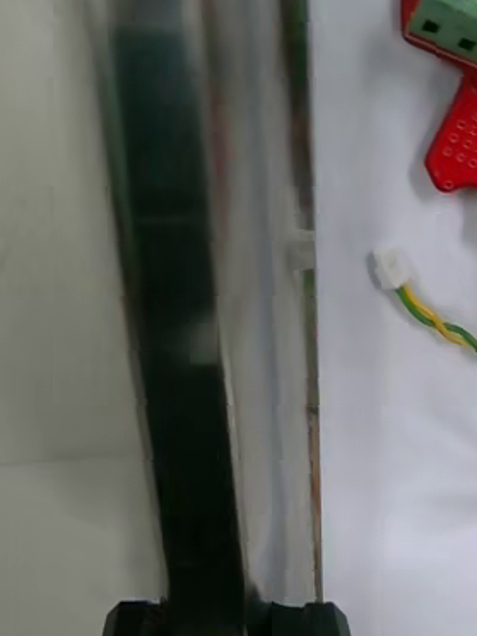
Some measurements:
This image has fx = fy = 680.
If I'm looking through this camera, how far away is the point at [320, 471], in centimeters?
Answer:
11 centimeters
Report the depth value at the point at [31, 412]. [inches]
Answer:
4 inches
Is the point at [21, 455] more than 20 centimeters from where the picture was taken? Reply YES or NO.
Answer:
NO
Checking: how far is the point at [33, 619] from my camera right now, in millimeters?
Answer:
122 millimeters
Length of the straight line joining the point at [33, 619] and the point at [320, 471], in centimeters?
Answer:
6 centimeters
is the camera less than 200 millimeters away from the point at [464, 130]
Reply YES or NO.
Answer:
YES
